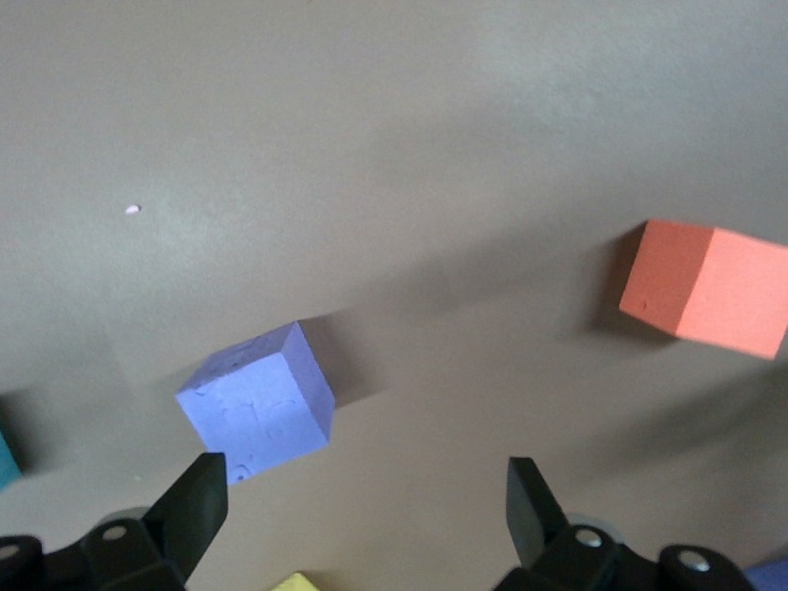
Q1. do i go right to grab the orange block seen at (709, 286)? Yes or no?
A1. Yes.

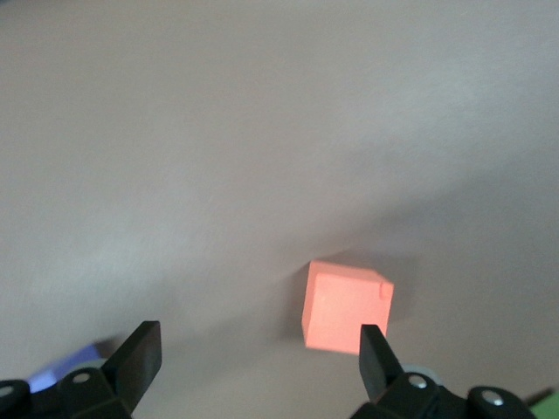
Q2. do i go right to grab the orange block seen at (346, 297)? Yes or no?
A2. Yes.

